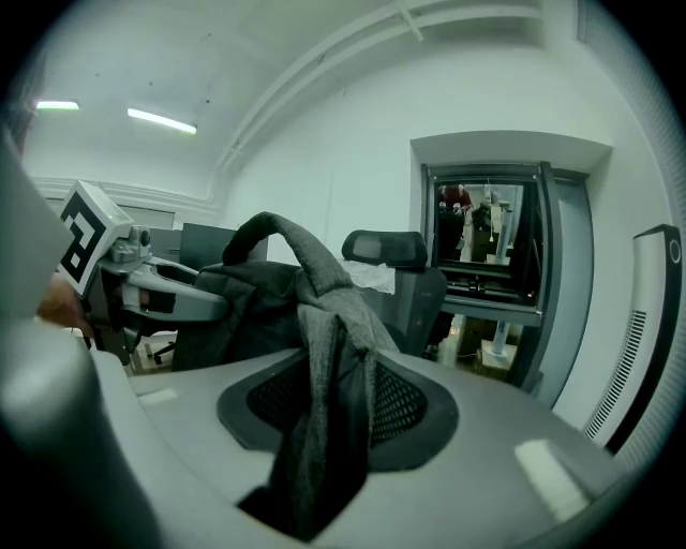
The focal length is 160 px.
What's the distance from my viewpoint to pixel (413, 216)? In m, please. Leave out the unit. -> 0.846
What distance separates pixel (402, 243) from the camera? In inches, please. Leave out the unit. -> 27.0
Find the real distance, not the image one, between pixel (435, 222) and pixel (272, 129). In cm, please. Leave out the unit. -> 296.5
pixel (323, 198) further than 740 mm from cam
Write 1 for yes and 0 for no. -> 1
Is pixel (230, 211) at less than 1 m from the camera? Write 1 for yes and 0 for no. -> 0
